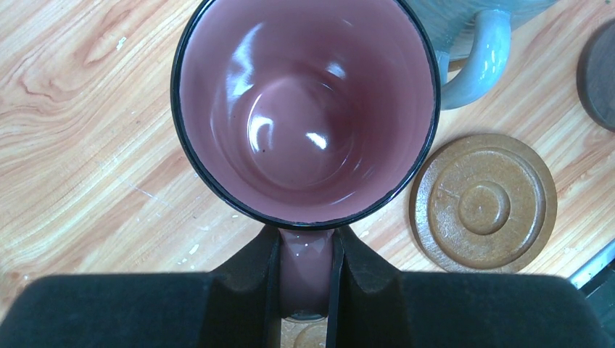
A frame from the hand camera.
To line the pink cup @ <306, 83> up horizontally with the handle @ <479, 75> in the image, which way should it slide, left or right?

Right

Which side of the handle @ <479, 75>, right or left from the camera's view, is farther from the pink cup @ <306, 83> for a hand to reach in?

Right

